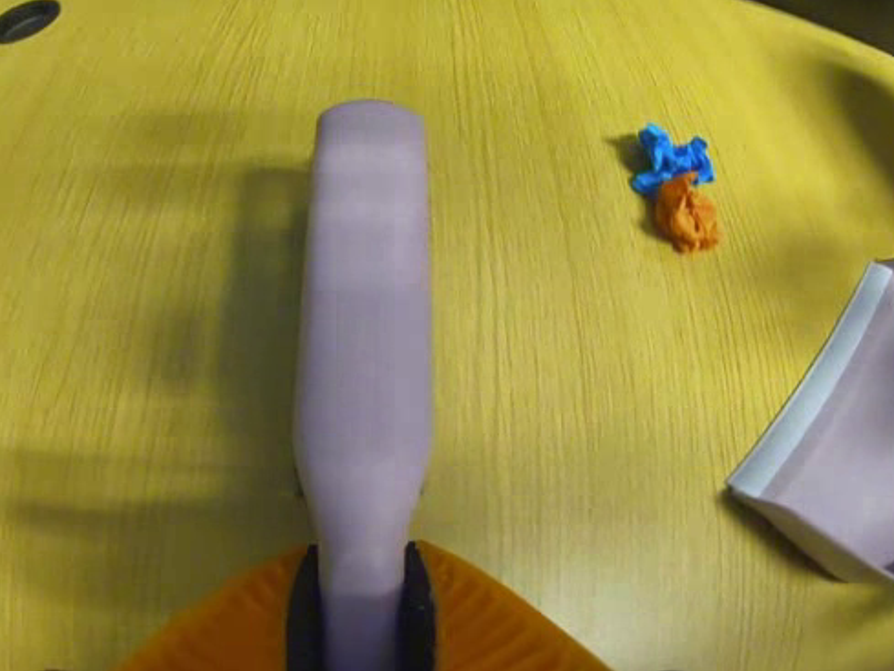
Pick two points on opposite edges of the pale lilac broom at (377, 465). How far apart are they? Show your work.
Physical size ≈ 2.9 cm
Edges: (298, 465), (426, 465)
Size in the image = 426 − 298 = 128 px
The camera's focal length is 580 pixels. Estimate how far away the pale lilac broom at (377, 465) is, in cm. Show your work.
Distance = focal length × physical size / size in the image = 580 × 2.9 / 128 = 13.1 cm
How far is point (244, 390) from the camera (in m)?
0.20
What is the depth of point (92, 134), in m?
0.26
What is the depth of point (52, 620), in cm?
15.6
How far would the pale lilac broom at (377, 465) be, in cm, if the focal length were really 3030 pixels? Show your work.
Distance = focal length × physical size / size in the image = 3030 × 2.9 / 128 = 68.6 cm
